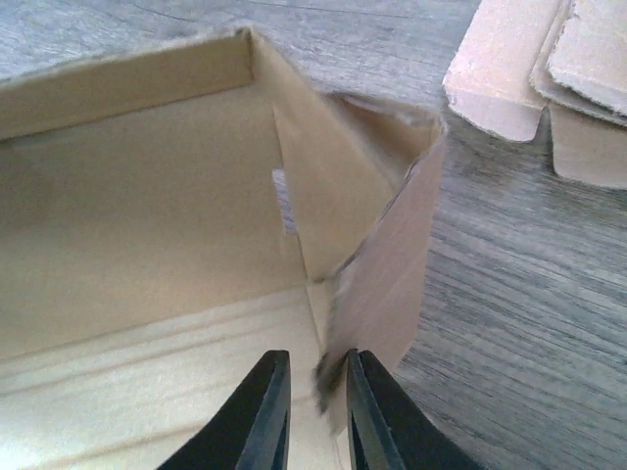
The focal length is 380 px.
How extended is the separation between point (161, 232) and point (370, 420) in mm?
137

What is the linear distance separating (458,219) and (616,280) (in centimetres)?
7.3

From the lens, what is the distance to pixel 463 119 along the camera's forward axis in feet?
0.742

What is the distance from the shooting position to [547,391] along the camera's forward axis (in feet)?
0.525

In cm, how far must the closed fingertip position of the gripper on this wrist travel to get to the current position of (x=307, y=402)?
8.2

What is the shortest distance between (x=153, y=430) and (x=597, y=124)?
0.873 feet

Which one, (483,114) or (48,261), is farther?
(483,114)

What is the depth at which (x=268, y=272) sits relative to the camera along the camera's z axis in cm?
18.0

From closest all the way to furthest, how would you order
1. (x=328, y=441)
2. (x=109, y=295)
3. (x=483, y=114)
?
(x=328, y=441), (x=109, y=295), (x=483, y=114)

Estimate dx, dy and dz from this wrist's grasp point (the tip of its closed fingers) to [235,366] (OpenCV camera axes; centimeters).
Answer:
(-3.7, 2.7, 8.3)

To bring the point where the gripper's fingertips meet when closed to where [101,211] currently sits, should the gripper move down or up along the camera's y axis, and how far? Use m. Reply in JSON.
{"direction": "up", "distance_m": 0.044}

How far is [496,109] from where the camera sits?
21.0 cm

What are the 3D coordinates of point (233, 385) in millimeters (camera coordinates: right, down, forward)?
(-36, 69, 175)

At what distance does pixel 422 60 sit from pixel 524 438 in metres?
0.223

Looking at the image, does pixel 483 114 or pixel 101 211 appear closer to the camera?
pixel 101 211

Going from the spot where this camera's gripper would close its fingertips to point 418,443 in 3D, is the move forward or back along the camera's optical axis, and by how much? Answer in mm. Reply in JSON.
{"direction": "back", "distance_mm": 42}

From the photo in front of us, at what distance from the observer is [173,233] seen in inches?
6.78

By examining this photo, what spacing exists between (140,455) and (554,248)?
0.707 ft

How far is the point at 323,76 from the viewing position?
0.876 ft

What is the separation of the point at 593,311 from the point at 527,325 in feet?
0.094

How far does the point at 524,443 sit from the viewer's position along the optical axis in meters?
0.154

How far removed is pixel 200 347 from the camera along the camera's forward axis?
0.184 metres

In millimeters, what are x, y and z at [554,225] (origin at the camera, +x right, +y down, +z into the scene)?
(121, -5, 188)

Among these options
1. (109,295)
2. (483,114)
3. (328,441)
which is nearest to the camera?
(328,441)

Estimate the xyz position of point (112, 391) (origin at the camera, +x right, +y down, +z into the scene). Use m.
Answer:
(-0.096, 0.075, 0.182)

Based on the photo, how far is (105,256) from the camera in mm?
171
